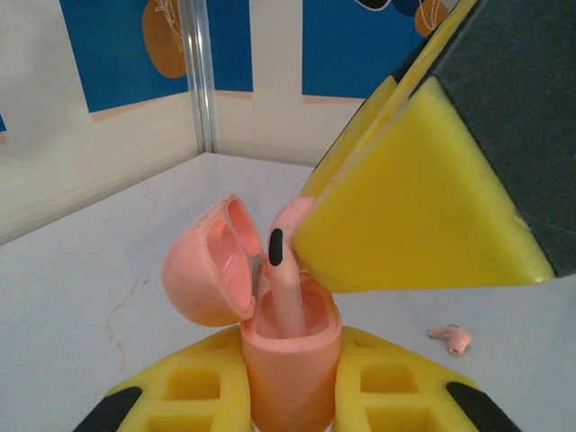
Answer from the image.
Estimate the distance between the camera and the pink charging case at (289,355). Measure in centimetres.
6 cm
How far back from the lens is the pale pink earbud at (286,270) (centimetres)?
7 cm
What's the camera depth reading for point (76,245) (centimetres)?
44 cm
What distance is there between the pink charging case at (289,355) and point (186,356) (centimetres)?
2 cm
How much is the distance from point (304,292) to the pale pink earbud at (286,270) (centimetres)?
1 cm
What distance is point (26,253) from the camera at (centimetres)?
43 cm
